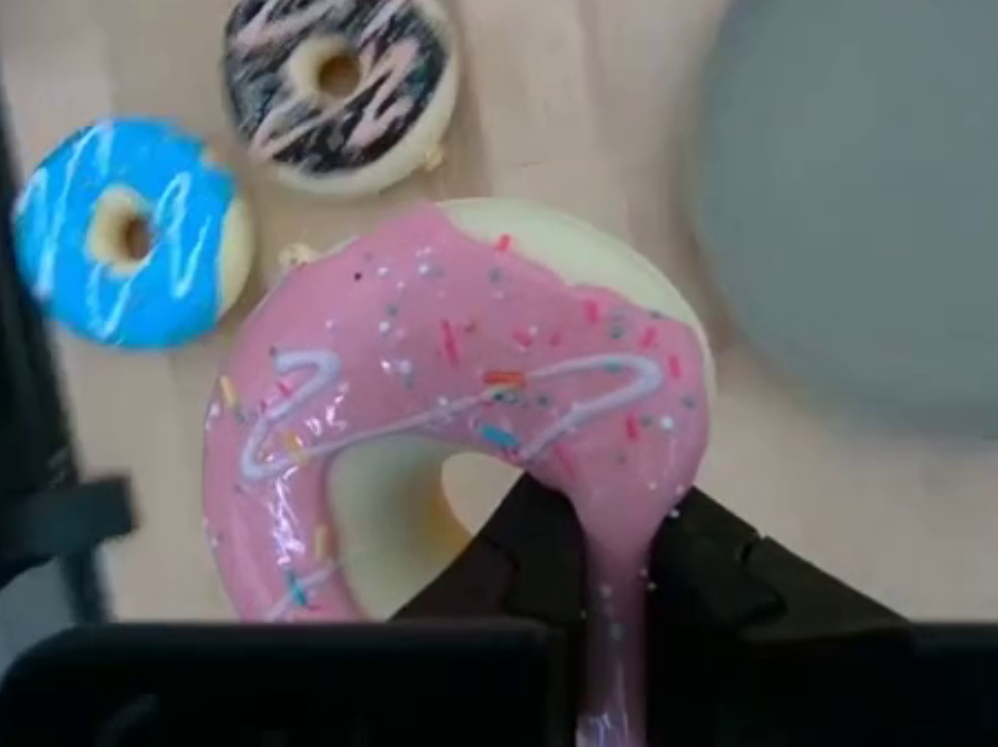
1. Putting the blue sprinkled donut seen at column 134, row 249 into the spot the pink donut seen at column 424, row 338 currently occupies means moving it which way in the image, right or left?
[A] right
[B] left
[A]
2. Tapping the blue sprinkled donut seen at column 134, row 249 on its right side as the camera sees it: will that move the blue sprinkled donut seen at column 134, row 249 away from the pink donut seen at column 424, row 338?
[A] yes
[B] no
[A]
